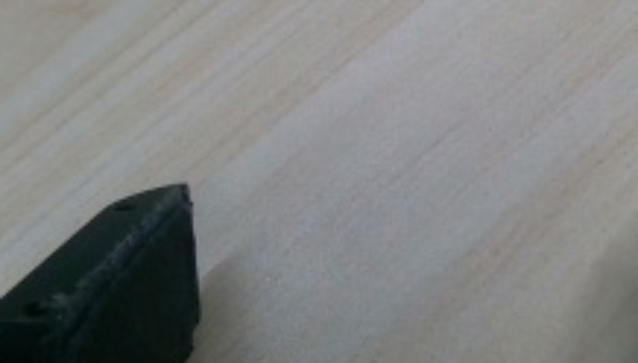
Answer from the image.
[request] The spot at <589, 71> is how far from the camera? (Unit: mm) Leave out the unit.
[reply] 129
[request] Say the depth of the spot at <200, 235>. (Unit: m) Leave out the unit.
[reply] 0.122
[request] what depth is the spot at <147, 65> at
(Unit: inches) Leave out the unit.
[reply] 5.6
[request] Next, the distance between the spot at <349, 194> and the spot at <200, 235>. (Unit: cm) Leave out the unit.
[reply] 2.9
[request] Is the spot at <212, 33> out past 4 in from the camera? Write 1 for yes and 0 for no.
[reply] 1
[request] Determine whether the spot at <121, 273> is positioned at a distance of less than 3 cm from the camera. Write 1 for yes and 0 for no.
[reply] 0
